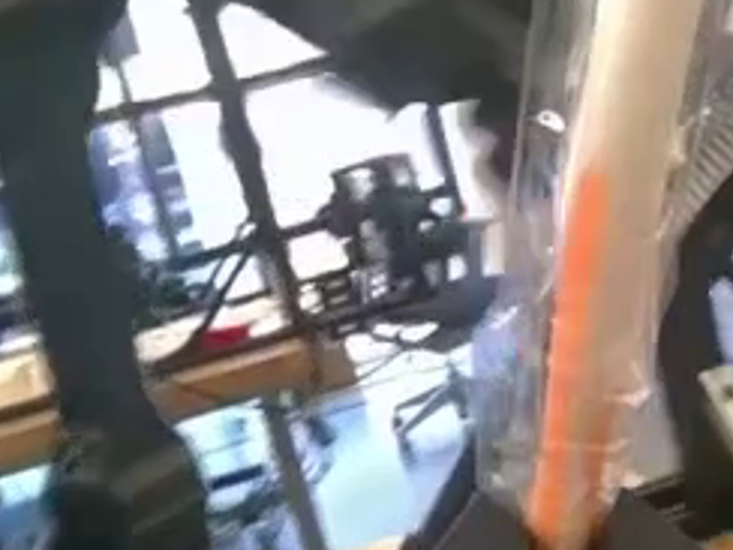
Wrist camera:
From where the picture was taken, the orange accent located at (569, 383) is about 9.1 cm away.
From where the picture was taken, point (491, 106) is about 27.7 cm away.
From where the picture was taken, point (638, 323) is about 8.9 cm away.
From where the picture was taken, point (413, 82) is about 27.9 cm away.
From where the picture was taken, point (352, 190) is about 239.9 cm away.
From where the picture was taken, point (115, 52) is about 51.1 cm away.
